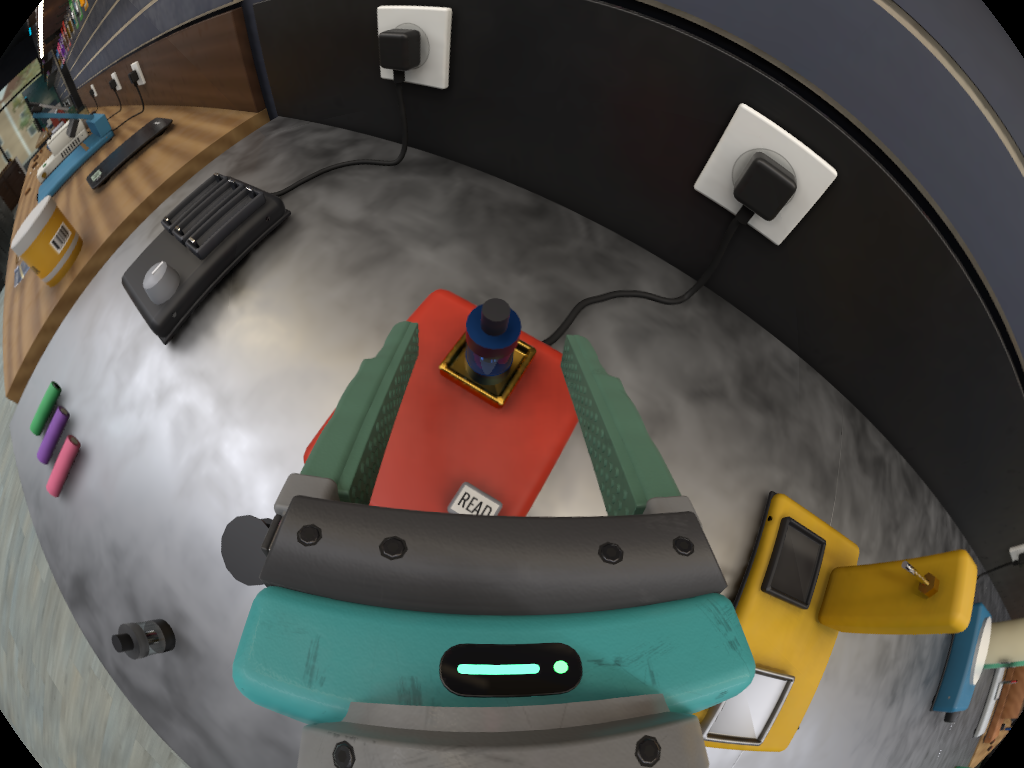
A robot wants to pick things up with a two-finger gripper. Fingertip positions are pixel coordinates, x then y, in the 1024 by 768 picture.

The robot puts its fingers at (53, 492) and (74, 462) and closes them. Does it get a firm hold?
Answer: No

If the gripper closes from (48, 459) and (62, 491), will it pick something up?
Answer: No

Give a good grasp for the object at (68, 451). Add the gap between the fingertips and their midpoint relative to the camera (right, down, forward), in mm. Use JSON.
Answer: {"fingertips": [[54, 503], [82, 431]], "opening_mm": 87, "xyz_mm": [-419, 79, 148]}

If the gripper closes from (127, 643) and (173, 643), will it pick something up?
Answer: Yes

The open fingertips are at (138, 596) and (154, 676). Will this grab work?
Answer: Yes

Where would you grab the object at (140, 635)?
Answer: [[129, 620], [165, 654]]

